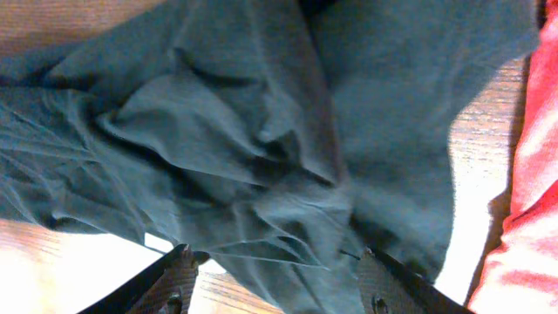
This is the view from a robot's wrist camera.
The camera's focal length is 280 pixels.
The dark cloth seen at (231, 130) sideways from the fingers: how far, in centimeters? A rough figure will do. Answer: 3 cm to the left.
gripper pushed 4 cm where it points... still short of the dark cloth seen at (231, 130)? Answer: Yes.
